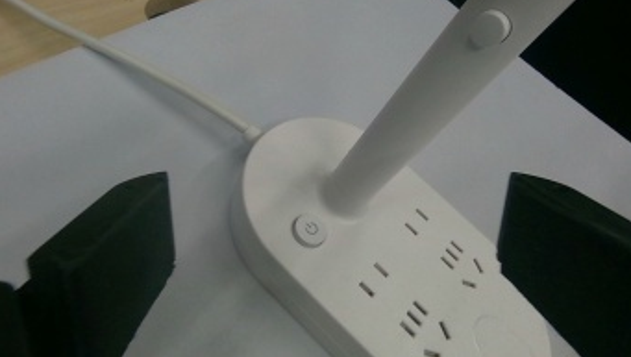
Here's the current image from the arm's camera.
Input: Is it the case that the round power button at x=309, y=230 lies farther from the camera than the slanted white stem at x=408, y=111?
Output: yes
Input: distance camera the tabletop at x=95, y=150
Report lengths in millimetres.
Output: 197
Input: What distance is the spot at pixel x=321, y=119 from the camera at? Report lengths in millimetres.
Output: 222
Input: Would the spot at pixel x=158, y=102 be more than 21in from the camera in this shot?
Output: no
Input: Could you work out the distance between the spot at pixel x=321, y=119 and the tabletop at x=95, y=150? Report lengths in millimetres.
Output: 118
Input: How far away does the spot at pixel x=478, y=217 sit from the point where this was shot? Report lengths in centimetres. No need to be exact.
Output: 27
